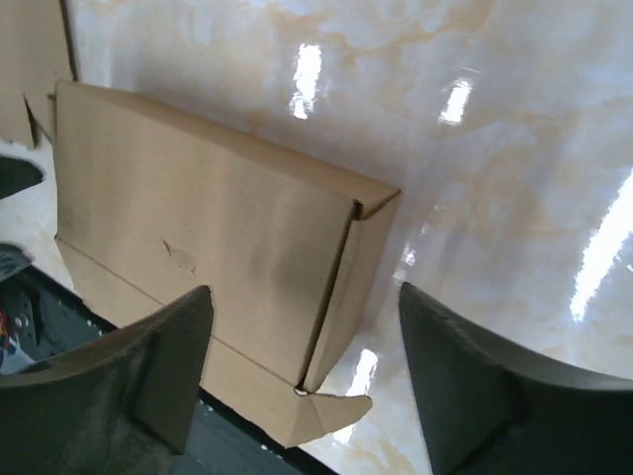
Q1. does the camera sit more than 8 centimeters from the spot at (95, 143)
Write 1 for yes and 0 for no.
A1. 1

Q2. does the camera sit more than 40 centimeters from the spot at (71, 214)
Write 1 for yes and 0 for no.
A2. 0

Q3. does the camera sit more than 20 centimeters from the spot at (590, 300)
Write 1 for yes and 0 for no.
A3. 0

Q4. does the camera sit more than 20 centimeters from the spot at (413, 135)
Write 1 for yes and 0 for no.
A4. 0

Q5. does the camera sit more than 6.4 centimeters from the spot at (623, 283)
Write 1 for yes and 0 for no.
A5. 1

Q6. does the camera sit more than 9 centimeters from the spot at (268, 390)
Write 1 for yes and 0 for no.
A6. 1

